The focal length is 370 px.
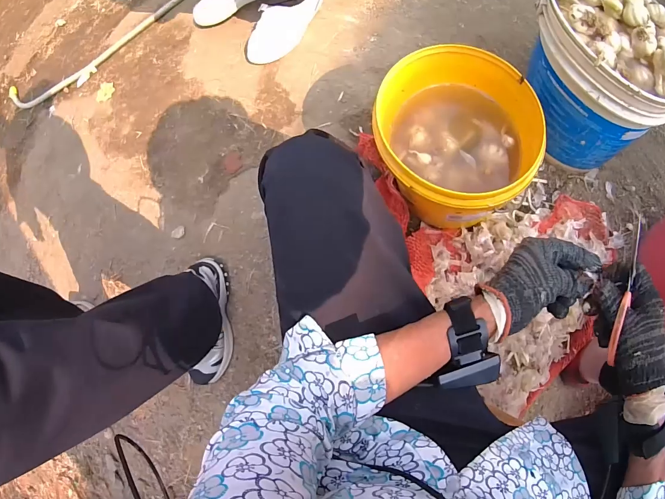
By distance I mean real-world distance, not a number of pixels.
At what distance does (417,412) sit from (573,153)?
0.60 meters

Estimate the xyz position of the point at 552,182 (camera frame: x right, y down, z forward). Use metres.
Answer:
(0.481, -0.143, 0.696)

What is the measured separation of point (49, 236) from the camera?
40.98 inches

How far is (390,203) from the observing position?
27.50 inches

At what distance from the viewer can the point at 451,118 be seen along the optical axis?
2.013 feet

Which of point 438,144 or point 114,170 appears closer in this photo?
point 438,144

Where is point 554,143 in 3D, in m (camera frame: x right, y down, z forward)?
(0.455, -0.211, 0.633)

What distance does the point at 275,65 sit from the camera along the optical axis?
2.911 feet

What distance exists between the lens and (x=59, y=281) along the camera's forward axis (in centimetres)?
99.2

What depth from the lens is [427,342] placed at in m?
0.30

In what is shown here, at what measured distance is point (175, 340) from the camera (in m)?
0.55

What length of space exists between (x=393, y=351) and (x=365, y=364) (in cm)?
2.6

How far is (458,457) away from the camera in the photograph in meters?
0.28

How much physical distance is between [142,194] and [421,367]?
0.91 meters

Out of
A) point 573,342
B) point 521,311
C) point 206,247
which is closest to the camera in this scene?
point 521,311

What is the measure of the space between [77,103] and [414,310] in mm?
1438

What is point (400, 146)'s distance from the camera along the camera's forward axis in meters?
0.64

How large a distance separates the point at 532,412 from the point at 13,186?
2000 millimetres

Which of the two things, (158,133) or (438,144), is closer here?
(438,144)

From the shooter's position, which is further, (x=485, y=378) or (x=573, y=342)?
(x=573, y=342)

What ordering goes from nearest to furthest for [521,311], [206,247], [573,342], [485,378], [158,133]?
[521,311] → [485,378] → [573,342] → [206,247] → [158,133]

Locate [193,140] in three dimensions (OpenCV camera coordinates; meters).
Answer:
(-0.369, -0.296, 0.917)

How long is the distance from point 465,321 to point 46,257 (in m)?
1.35
